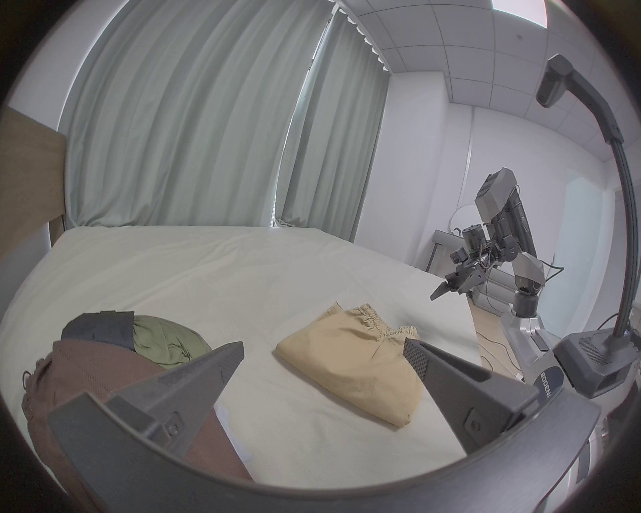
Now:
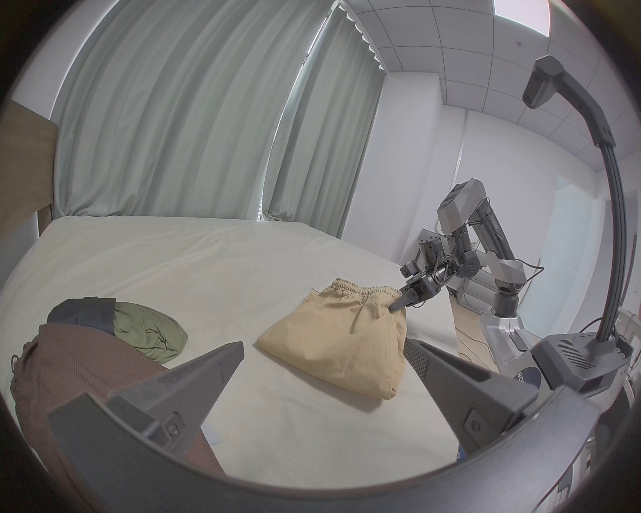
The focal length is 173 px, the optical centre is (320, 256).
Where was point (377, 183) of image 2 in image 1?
[388, 185]
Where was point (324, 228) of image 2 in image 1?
[337, 232]
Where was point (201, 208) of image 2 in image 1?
[215, 216]
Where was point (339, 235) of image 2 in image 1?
[352, 239]
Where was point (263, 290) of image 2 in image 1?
[283, 299]
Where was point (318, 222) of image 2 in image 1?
[331, 226]
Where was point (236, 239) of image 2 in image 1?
[252, 246]
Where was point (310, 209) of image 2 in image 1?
[323, 213]
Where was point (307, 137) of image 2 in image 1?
[317, 142]
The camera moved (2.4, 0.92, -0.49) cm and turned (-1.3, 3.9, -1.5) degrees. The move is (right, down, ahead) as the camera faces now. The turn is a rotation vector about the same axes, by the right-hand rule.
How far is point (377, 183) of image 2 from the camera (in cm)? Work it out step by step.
Same point in image 1: (388, 185)
Lens distortion: too large to triangulate
Estimated depth ≈ 211.6 cm
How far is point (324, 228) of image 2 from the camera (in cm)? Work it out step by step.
Same point in image 1: (337, 232)
Lens distortion: small
With the camera's turn undone = (337, 232) rotated by (1.3, -3.9, 1.5) degrees = (326, 228)
Parallax in x = 326 − 324 = 2 px, too small to triangulate
Estimated depth ≈ 214.0 cm
